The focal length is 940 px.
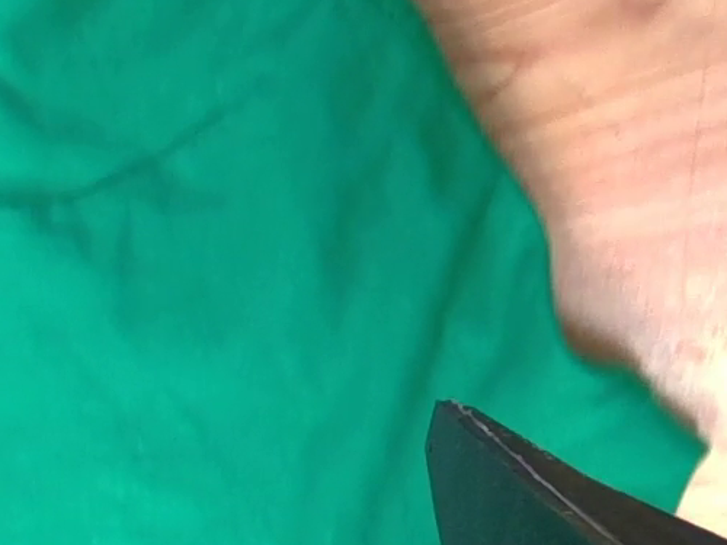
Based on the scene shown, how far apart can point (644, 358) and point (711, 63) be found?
2.83 inches

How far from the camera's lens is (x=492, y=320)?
25.0 centimetres

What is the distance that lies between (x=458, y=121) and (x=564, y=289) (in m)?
0.051

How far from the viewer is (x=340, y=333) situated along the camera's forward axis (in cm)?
25.6

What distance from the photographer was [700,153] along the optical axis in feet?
0.784

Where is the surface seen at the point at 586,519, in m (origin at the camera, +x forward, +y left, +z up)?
(0.098, -0.022, -0.025)

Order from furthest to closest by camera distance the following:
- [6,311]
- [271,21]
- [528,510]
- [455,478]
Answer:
[6,311] > [271,21] > [455,478] > [528,510]

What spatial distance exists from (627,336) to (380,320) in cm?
6.1

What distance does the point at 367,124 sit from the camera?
24.2 cm

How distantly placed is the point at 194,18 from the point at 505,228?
96 mm

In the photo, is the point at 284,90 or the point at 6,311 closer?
the point at 284,90

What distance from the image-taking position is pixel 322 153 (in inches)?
9.68

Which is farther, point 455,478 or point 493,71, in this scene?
point 493,71

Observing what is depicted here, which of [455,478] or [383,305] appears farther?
[383,305]

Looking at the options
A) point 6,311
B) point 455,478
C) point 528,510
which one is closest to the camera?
point 528,510

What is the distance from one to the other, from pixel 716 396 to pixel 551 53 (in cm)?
9.4

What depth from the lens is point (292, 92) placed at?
0.799 ft

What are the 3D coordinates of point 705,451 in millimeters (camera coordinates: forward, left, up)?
(250, -84, -45)

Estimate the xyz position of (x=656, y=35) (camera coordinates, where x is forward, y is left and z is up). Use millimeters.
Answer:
(235, -66, 55)

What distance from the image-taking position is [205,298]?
260mm

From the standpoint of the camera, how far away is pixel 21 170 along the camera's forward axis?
0.846 feet

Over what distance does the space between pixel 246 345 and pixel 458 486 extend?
0.135 meters

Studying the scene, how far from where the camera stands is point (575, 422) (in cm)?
25.2
